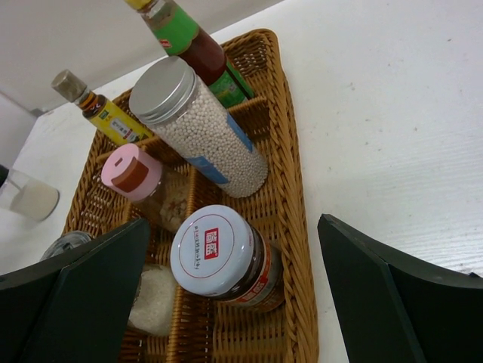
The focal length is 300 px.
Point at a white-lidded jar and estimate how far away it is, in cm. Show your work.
Position in the image: (223, 262)
Edges: (219, 300), (244, 219)
Span in the image = sqrt((244 - 219)**2 + (300 - 219)**2) = 85 px
Real span ~ 5.6 cm
Depth = focal length * real span / span in the image = 300 * 5.6 / 85 = 19.8 cm
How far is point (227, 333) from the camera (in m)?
0.263
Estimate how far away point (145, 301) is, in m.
0.252
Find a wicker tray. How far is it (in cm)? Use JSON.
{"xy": [210, 330], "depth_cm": 26.9}
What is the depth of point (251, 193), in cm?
32.1
